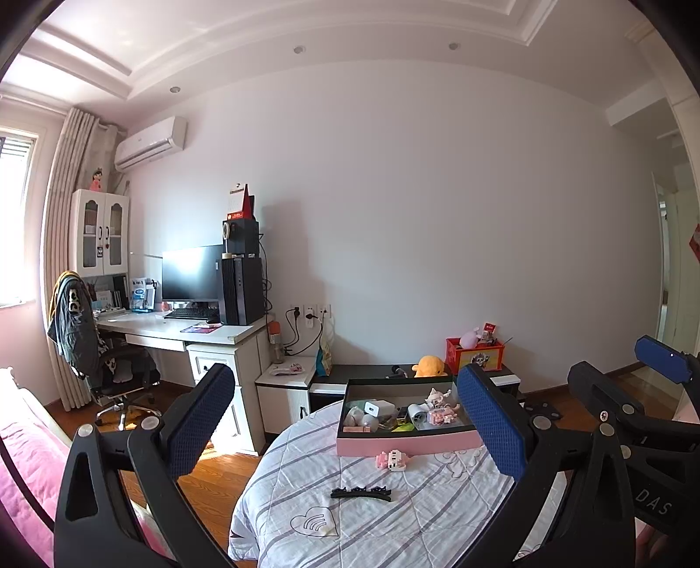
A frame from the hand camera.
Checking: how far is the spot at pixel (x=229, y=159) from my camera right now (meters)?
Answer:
1.66 meters.
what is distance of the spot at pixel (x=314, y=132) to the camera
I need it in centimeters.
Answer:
158 centimeters.
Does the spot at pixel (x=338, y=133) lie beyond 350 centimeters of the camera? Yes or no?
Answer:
No.
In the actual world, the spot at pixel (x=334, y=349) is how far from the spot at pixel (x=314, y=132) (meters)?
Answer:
1.44 meters.
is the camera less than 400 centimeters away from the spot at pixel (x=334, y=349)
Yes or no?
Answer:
Yes.
